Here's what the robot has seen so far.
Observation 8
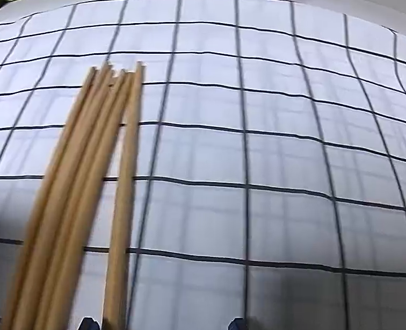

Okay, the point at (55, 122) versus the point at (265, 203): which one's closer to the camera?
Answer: It looks like the point at (265, 203) is nearer.
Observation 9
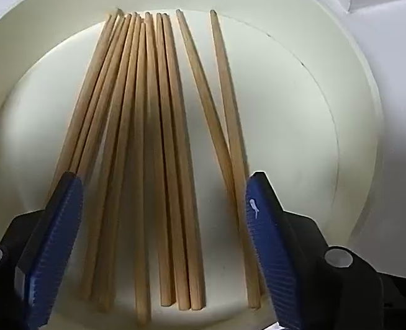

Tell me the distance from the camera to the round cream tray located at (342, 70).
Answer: About 24 cm.
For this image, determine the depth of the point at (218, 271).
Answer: Roughly 23 cm from the viewpoint.
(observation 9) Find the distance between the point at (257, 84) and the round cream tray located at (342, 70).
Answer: roughly 7 cm
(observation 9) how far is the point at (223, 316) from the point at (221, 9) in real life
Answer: Roughly 24 cm.
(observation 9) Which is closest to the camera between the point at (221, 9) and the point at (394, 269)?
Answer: That would be the point at (394, 269).
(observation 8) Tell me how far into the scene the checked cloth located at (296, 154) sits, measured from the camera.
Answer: It's 18 cm away.
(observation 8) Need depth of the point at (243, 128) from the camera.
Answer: The camera is 19 cm from the point at (243, 128).
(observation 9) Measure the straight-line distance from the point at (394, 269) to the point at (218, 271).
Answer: ~12 cm
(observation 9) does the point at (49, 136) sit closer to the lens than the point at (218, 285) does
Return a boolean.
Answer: False
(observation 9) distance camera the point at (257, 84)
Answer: Depth: 28 cm.
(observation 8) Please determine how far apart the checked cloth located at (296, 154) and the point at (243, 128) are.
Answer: Roughly 3 cm in a straight line.
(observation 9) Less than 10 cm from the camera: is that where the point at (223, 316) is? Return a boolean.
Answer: False
